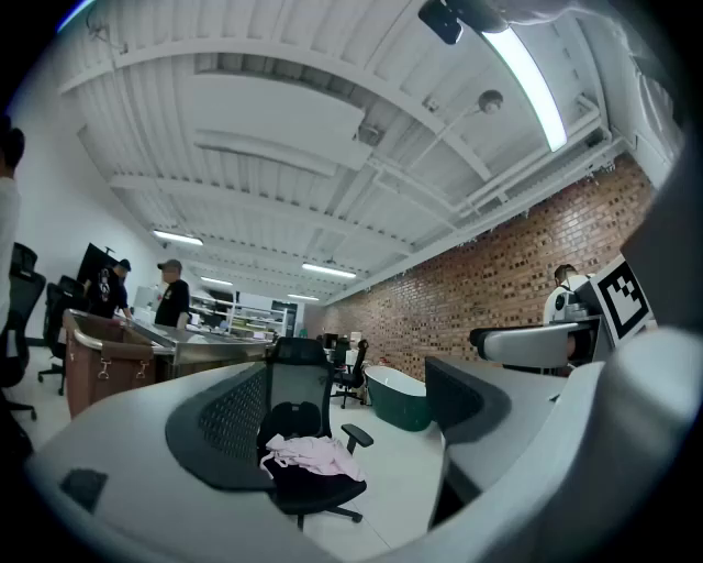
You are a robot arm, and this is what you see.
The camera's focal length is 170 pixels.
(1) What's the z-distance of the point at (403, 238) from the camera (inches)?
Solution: 114.2 inches
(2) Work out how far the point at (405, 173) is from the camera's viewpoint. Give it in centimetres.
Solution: 147.1 centimetres
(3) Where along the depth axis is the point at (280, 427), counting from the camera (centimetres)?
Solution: 75.4 centimetres
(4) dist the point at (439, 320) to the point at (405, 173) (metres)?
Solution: 1.978 metres
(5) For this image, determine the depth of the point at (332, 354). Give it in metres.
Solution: 4.481 metres
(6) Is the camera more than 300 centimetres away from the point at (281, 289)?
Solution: yes
